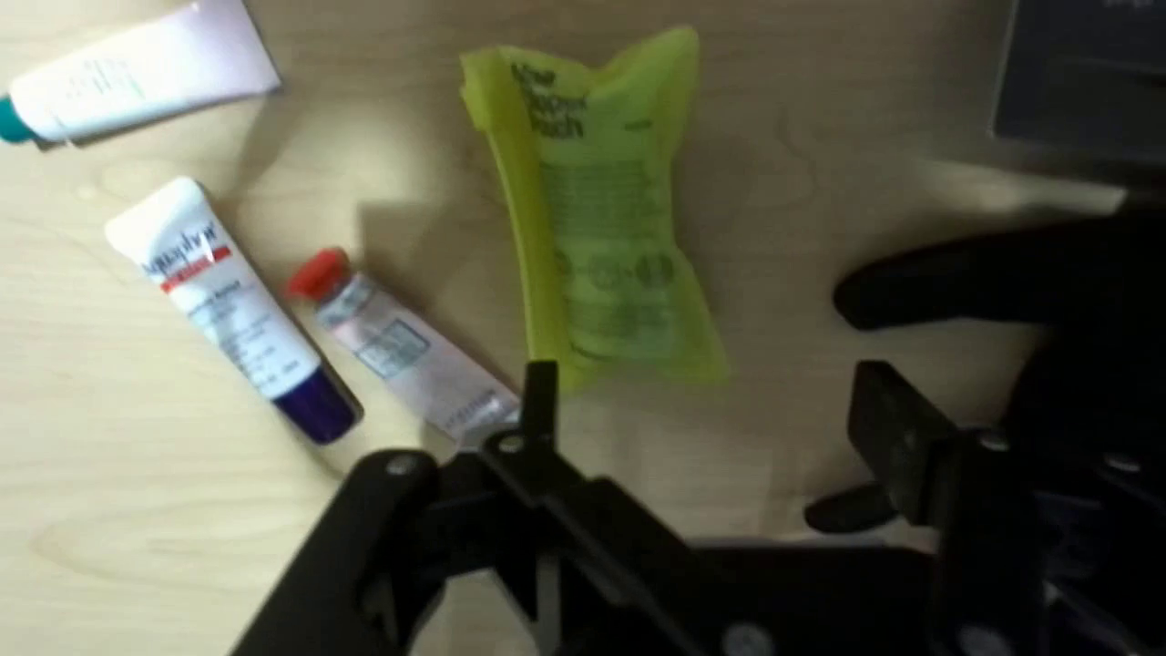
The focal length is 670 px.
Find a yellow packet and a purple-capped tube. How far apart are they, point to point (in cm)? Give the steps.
Yellow packet: pixel (608, 210), depth ≈ 17.6 cm
Purple-capped tube: pixel (241, 313), depth ≈ 18.5 cm
Gap across the image ≈ 10.5 cm
Depth gap = 18.5 - 17.6 = 0.9 cm
Distance = sqrt(gap across the image^2 + depth gap^2) = sqrt(10.5^2 + 0.9^2) = 10.5 cm
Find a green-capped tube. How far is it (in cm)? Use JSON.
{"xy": [145, 73], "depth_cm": 17.0}
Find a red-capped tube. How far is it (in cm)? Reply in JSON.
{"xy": [414, 351], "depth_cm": 19.7}
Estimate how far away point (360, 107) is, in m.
0.180
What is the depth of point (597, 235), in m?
0.180
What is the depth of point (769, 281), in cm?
19.7
